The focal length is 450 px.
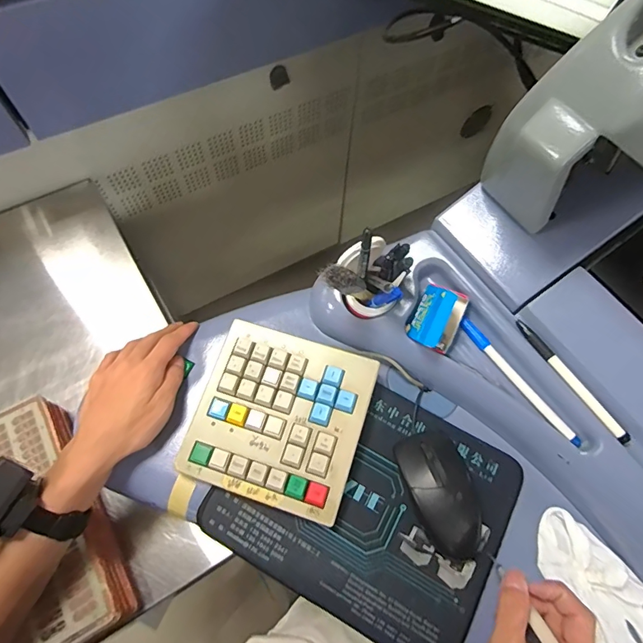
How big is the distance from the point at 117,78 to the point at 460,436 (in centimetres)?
58.2

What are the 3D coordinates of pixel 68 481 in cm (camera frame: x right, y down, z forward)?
(-22.0, 13.9, 38.7)

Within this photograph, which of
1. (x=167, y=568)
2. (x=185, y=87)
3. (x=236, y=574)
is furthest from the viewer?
(x=236, y=574)

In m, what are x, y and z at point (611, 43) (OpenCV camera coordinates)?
(0.188, -0.180, 0.288)

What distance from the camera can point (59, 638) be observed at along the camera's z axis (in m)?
0.414

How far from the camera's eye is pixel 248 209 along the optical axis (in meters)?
0.952

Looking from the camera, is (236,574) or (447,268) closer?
(447,268)

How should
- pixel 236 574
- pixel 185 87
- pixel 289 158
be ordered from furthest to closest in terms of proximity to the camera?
pixel 236 574
pixel 289 158
pixel 185 87

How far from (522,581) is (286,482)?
0.664 ft

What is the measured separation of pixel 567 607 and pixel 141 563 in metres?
0.418

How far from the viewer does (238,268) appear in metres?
1.064

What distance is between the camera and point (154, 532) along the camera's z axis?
0.511m

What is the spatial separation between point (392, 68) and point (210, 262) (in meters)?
0.540

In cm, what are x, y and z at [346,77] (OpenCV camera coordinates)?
(4.5, -43.5, 79.5)

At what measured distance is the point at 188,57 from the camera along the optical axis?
56.8cm

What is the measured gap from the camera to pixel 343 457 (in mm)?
408

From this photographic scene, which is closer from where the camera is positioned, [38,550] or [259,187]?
[38,550]

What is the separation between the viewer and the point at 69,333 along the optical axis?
58.8cm

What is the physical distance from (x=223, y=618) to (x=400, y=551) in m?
0.797

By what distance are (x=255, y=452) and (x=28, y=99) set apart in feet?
1.611

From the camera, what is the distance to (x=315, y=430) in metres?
0.415

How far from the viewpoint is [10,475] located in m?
0.367
